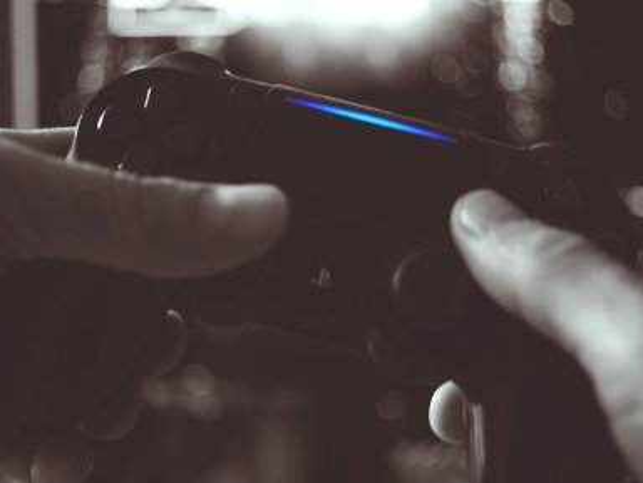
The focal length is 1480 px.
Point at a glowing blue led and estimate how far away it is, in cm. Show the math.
Location: (370, 119)
Edge pixels: (287, 98), (456, 141)
Apparent size = √((456 - 287)² + (141 - 98)²) = 174 px
Physical size ≈ 5.0 cm
Distance = focal length × physical size / apparent size = 1480 × 5.0 / 174 = 42.5 cm
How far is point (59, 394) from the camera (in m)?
0.449
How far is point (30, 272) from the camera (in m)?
0.442
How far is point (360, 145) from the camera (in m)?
0.420
